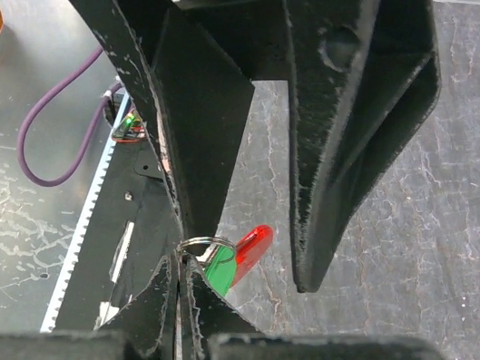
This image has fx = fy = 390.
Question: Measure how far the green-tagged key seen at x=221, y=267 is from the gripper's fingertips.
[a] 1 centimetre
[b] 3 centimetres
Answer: b

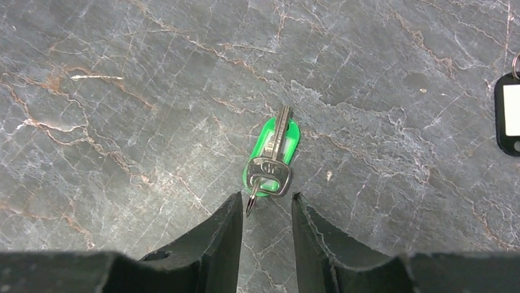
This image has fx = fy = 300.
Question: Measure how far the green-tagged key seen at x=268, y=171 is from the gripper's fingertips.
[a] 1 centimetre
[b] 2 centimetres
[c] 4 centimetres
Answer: b

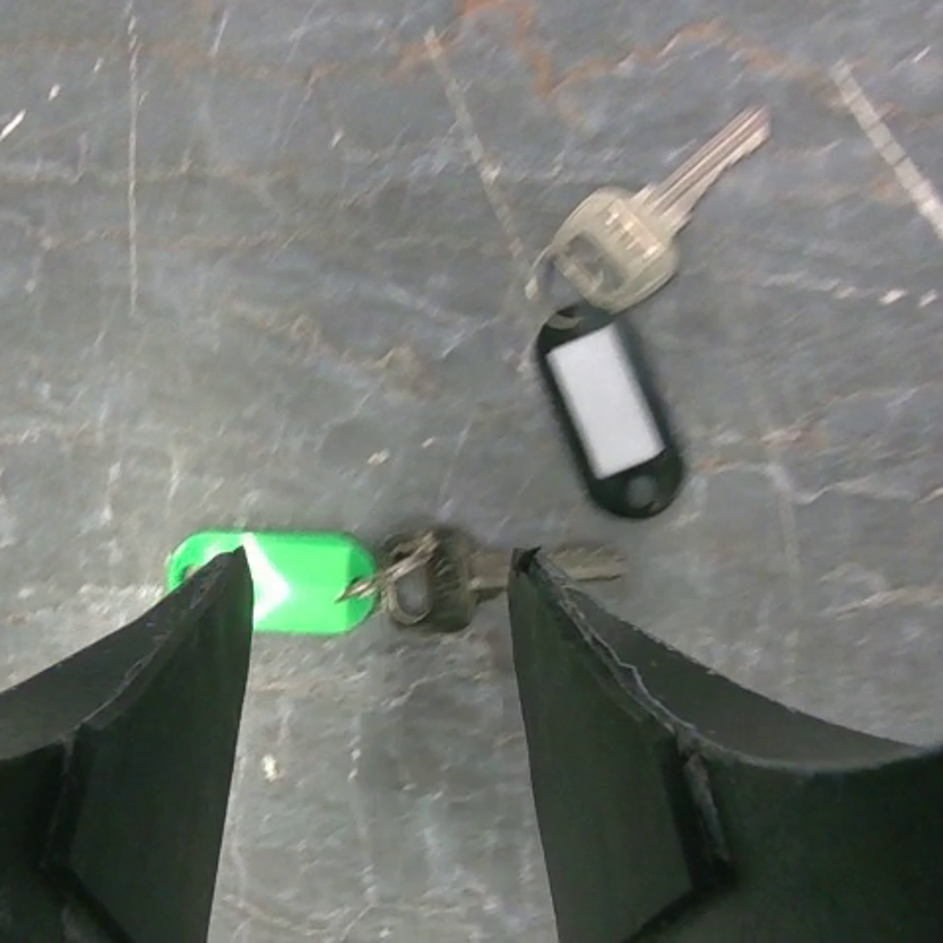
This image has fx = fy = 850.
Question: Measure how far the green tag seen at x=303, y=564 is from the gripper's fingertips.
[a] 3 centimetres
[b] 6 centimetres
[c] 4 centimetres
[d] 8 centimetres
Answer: c

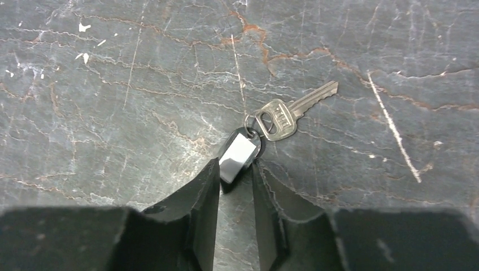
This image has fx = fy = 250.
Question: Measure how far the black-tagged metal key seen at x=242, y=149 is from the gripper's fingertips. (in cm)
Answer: 1 centimetre

